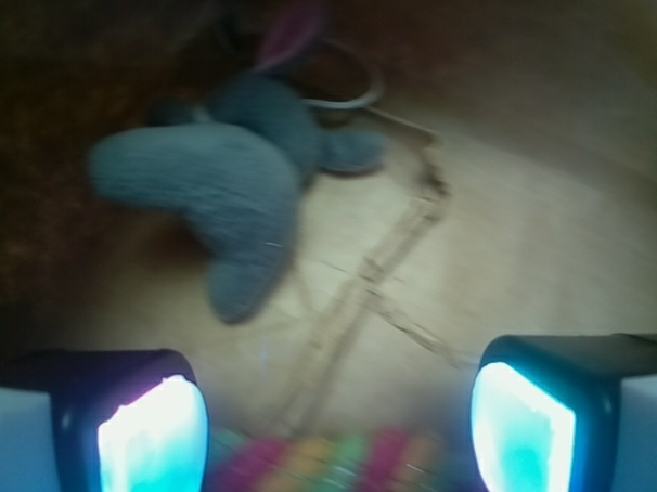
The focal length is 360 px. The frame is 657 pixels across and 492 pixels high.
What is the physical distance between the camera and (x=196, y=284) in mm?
112

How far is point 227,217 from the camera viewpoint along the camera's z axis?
0.085 metres

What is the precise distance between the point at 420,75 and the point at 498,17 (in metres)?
0.028

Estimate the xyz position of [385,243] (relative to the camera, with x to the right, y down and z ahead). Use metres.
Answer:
(0.018, -0.001, 0.115)

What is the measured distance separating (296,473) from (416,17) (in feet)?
0.436

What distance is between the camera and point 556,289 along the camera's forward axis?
0.110 meters

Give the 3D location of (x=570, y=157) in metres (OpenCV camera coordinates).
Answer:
(0.081, -0.030, 0.117)

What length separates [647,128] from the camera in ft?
0.340

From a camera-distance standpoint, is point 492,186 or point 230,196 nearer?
point 230,196

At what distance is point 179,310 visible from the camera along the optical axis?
0.110m

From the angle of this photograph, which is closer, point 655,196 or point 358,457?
point 358,457

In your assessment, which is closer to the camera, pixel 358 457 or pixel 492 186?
pixel 358 457

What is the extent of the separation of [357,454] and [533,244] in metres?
0.084

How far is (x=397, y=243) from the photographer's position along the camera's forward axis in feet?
0.379

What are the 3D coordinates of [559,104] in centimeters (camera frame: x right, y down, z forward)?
(7.5, -4.6, 11.2)

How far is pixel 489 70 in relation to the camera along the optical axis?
11.5cm

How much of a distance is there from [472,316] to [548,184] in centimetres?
5.3

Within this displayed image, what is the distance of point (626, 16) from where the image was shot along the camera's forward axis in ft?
0.285

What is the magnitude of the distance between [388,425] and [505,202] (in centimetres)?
8.0

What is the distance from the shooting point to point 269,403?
0.334 feet
